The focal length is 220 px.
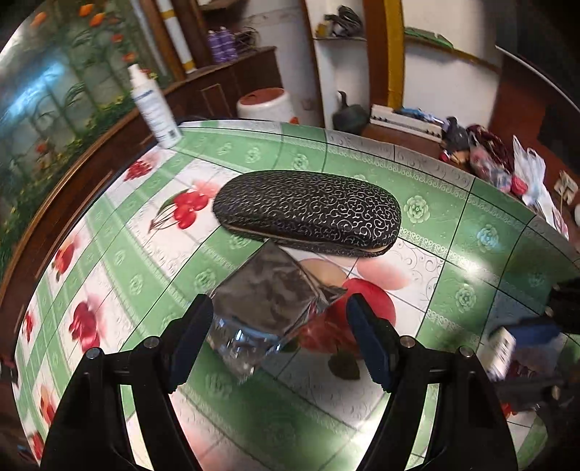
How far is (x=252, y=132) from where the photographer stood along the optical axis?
26.0 cm

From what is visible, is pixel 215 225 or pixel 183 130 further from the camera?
pixel 183 130

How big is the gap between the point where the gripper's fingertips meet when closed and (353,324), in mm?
49

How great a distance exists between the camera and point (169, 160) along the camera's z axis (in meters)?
0.326

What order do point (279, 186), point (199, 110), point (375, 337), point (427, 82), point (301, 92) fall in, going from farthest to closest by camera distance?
point (301, 92)
point (199, 110)
point (427, 82)
point (279, 186)
point (375, 337)

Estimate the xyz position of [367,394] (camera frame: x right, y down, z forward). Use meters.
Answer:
(0.059, 0.104, 0.113)

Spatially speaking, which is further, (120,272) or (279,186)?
(120,272)

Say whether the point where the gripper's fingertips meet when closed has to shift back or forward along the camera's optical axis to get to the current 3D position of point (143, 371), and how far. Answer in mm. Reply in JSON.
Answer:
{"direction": "back", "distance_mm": 76}

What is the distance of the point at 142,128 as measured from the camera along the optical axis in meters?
0.839

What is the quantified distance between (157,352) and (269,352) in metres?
0.078

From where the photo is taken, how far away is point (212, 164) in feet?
0.933

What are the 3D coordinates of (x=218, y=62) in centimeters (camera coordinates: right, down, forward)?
(-32.9, -95.7, 91.1)

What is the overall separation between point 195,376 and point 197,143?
331mm

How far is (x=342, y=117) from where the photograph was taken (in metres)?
1.072

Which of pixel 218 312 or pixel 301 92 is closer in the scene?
pixel 218 312

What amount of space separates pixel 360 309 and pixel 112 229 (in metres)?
0.330

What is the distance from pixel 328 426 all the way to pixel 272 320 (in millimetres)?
86

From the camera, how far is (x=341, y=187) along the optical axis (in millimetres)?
164

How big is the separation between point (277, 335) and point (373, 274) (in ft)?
0.283

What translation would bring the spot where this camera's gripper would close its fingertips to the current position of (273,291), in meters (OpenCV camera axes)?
(-0.004, 0.001, 0.014)

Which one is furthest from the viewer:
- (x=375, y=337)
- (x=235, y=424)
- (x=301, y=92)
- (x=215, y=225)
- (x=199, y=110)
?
(x=301, y=92)

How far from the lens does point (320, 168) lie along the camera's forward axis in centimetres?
21.0

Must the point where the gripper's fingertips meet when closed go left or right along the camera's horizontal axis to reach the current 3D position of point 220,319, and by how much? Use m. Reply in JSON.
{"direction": "left", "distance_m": 0.039}

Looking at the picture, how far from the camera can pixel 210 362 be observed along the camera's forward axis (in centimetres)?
14.6

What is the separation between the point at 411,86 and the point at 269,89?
73.5 centimetres

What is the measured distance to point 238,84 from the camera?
0.987 meters

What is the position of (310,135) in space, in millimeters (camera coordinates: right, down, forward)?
(31, -100, 202)
